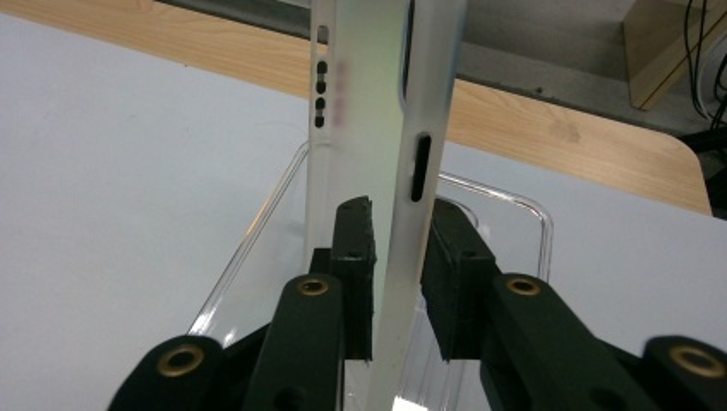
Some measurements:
[request] Say how much deeper point (307, 86) sits than point (177, 276).
[reply] ~11.9 cm
[request] If I'm looking through this camera, how far away is point (162, 161)?
[reply] ~23.1 cm
[request] depth of point (355, 312)
[reply] ~7.4 cm
[request] I need to know: is point (547, 29) over 300 cm from the camera? (Y/N)
[reply] N
[request] Is the camera more than 10 cm away from point (582, 314)? (Y/N)
[reply] Y
